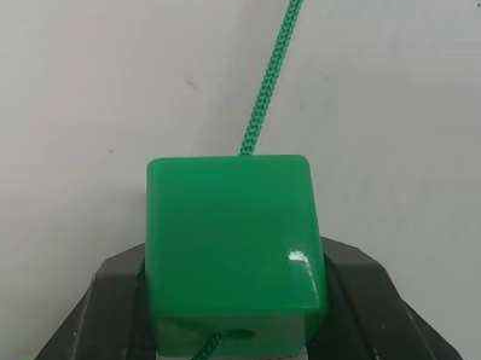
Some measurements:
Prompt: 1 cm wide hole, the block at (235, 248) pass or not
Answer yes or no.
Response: no

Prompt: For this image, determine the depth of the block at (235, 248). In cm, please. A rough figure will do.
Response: 7 cm

